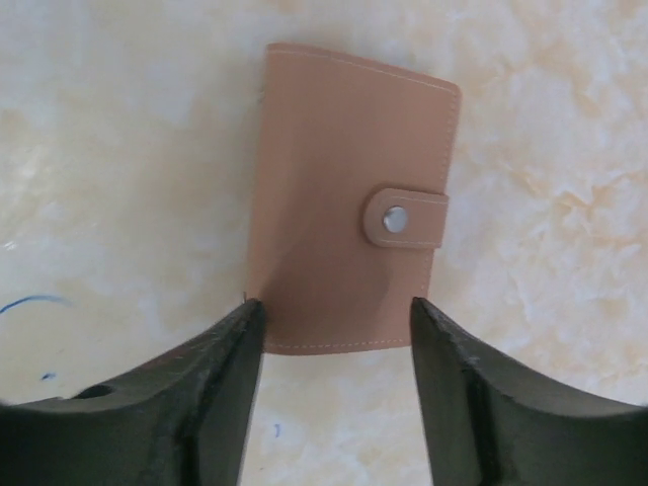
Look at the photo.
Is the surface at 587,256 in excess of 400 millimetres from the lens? no
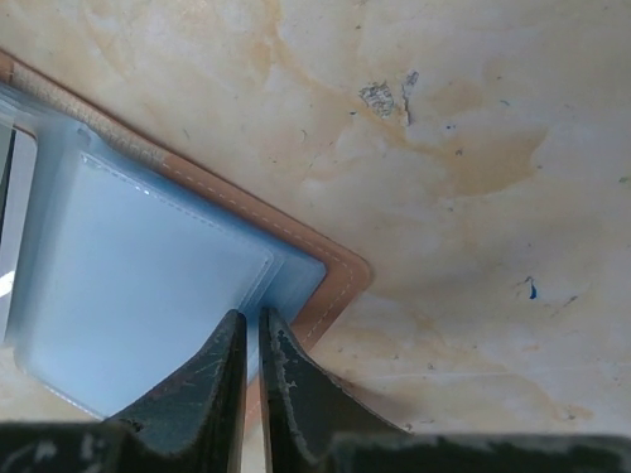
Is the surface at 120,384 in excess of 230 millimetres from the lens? no
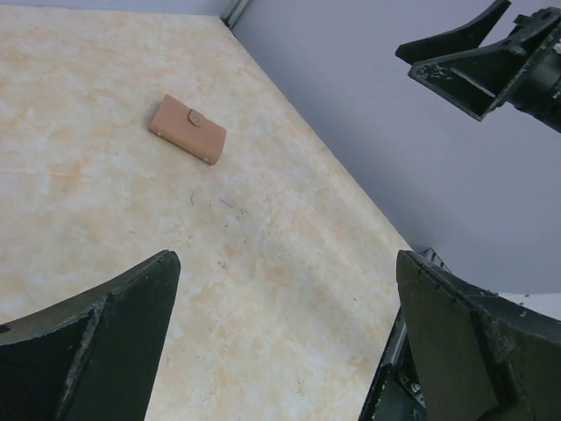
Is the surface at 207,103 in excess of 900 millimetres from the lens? no
